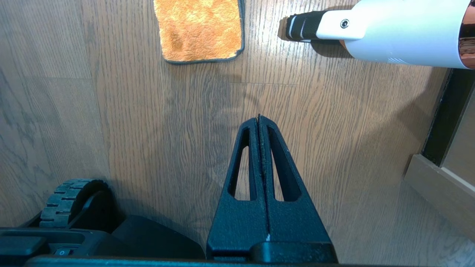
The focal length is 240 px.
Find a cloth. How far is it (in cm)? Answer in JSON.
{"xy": [200, 29], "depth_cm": 39.2}
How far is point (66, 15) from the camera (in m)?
0.40
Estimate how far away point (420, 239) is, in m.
0.57
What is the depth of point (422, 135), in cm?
46.1
